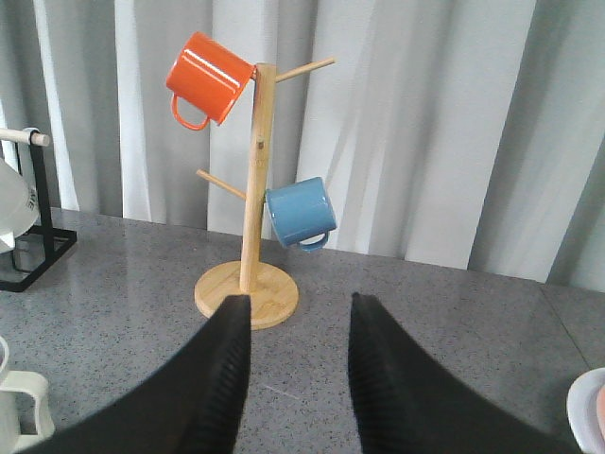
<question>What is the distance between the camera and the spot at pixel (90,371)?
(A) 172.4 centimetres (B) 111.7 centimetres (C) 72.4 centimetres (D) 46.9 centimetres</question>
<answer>(D)</answer>
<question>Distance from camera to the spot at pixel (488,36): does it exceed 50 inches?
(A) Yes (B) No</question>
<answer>(B)</answer>
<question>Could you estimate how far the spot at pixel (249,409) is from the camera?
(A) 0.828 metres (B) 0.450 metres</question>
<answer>(B)</answer>
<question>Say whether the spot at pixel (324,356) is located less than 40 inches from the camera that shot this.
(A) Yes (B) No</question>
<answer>(A)</answer>
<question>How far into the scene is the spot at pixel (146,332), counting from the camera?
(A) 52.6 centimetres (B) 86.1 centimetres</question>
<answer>(A)</answer>
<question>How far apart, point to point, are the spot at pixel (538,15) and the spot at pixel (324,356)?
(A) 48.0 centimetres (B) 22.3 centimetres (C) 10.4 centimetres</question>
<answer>(A)</answer>
